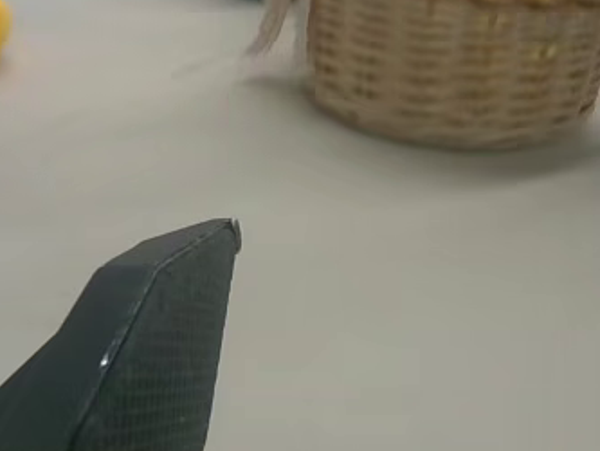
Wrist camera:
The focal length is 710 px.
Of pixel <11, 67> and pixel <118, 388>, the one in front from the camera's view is pixel <118, 388>.
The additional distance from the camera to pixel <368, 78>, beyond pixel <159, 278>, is thirty-one centimetres.
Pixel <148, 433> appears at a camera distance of seven centimetres.
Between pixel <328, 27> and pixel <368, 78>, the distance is four centimetres.
